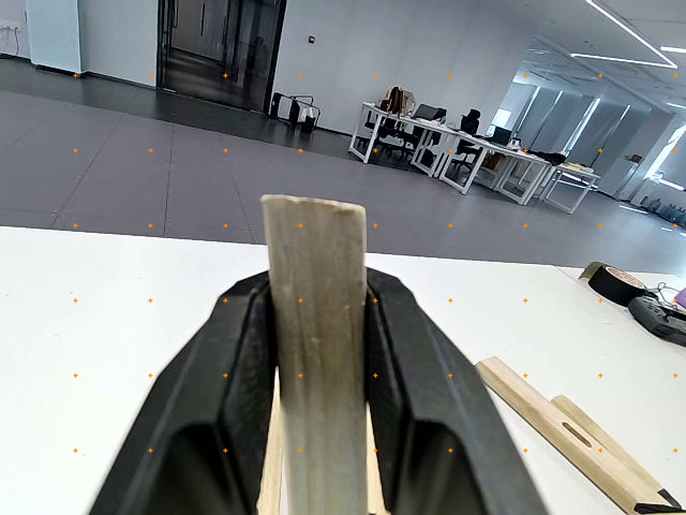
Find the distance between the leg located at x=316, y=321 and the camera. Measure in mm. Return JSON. {"answer_mm": 77}
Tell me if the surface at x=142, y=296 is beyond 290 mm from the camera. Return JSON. {"answer": true}
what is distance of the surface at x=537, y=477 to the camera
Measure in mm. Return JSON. {"answer_mm": 308}
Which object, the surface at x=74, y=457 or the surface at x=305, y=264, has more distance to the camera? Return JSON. {"answer": "surface at x=74, y=457"}
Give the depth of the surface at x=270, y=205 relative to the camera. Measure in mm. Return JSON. {"answer_mm": 72}
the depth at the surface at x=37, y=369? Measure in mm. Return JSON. {"answer_mm": 261}
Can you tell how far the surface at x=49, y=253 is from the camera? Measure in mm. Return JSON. {"answer_mm": 378}
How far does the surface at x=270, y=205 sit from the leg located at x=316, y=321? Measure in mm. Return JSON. {"answer_mm": 29}
